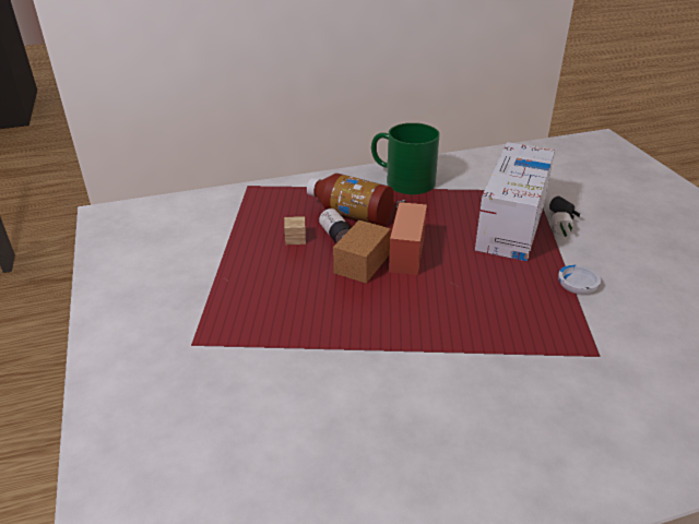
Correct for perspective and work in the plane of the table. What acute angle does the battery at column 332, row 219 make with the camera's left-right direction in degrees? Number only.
65
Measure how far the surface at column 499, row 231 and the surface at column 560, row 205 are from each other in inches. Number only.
6.4
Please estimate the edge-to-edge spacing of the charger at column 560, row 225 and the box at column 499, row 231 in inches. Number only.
0.7
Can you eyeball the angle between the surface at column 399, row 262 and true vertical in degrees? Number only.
0
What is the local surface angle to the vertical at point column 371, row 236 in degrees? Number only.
90
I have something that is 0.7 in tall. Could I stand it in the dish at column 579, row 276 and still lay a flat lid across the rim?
no
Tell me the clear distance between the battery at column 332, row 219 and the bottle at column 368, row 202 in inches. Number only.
0.3
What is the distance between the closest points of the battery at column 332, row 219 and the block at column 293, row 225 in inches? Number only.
1.0
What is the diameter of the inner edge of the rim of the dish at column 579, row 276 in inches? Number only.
1.8
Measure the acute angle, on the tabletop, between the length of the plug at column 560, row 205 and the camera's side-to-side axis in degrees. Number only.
61
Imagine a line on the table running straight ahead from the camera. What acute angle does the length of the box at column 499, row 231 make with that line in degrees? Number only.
22
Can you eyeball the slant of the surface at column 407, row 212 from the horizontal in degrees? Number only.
0
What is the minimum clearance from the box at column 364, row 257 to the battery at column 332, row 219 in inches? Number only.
0.3
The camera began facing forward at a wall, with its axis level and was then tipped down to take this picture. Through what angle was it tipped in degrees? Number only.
36
